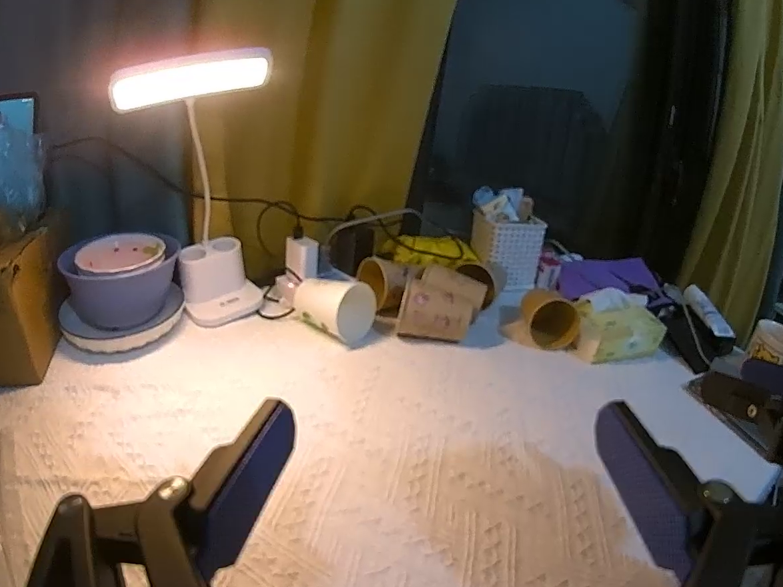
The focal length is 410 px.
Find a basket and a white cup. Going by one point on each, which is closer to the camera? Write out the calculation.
Basket: at (513, 246), depth ≈ 64.5 cm
White cup: at (339, 309), depth ≈ 43.9 cm
Depths: 43.9 < 64.5
Answer: white cup
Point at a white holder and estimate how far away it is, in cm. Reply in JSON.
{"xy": [217, 288], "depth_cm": 47.7}
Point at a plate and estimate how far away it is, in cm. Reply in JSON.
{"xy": [91, 339], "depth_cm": 31.9}
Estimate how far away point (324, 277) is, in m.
0.570
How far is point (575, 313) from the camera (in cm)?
51.2
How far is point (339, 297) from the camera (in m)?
0.441
